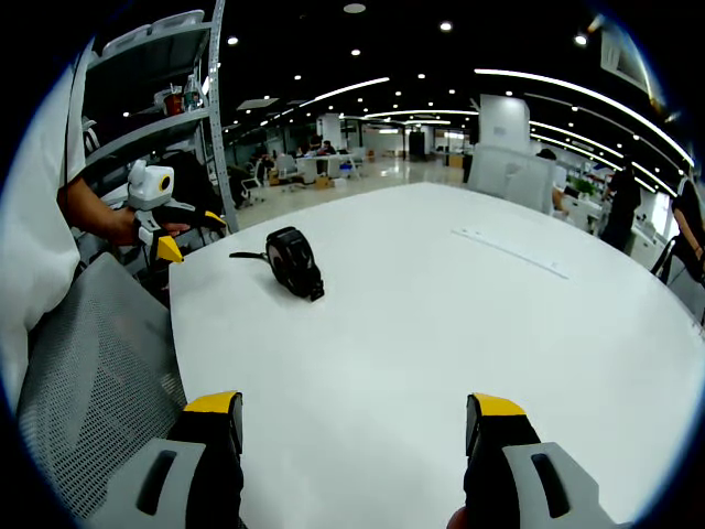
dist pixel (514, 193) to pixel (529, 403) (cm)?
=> Around 104.3 cm
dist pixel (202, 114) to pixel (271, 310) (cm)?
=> Around 98.4 cm
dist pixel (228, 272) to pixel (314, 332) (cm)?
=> Around 26.2 cm
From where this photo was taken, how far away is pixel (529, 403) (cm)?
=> Around 14.7 cm
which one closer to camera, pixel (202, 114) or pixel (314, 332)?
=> Pixel (314, 332)
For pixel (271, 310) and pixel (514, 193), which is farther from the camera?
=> Pixel (514, 193)
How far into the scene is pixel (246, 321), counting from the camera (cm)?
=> Around 29.0 cm
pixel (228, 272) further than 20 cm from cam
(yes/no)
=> Yes
